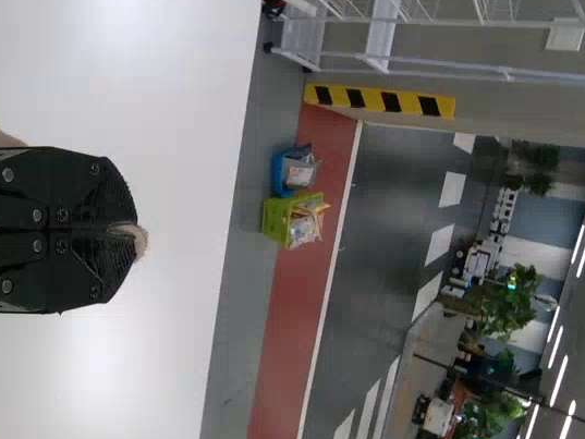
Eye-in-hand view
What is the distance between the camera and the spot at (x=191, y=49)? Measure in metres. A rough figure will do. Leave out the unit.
0.54
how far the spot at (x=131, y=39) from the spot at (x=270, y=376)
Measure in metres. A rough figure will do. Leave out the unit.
2.68
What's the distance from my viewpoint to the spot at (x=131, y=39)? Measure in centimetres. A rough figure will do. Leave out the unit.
47
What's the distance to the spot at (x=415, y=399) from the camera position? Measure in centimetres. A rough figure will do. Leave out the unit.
854
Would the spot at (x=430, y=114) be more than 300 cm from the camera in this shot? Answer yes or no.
no
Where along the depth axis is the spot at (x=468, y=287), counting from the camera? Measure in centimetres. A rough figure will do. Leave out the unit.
913
